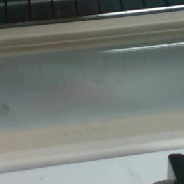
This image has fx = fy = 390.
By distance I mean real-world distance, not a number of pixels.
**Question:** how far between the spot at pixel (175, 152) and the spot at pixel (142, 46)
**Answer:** The real-world distance between the spot at pixel (175, 152) and the spot at pixel (142, 46) is approximately 129 mm.

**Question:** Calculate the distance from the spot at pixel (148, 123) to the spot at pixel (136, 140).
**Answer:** distance from the spot at pixel (148, 123) to the spot at pixel (136, 140) is roughly 22 mm

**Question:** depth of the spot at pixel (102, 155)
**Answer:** In camera coordinates, the spot at pixel (102, 155) has a depth of 402 mm.

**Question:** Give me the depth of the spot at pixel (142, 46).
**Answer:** The camera is separated from the spot at pixel (142, 46) by 450 mm.

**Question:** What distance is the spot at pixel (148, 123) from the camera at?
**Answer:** The camera's distance to the spot at pixel (148, 123) comes out to 414 mm.

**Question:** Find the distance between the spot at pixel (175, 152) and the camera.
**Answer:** The range from the camera to the spot at pixel (175, 152) is 400 mm.

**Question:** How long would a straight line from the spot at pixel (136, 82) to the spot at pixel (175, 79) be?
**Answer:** A straight line from the spot at pixel (136, 82) to the spot at pixel (175, 79) would be 44 mm long.

